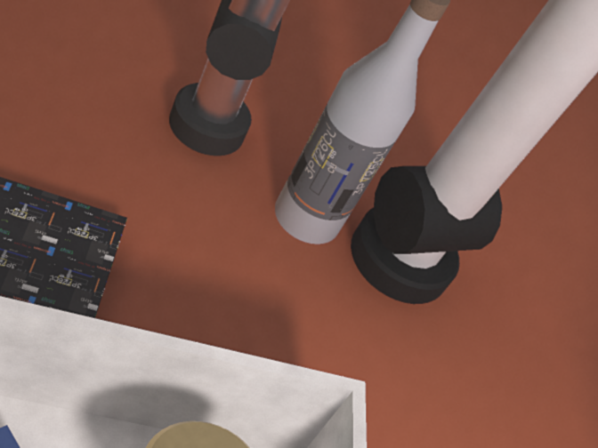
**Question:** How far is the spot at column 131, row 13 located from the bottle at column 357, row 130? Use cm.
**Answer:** approx 40 cm

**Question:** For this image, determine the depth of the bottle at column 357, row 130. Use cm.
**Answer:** I'd say 82 cm.

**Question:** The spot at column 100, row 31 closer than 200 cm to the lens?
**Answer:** Yes.

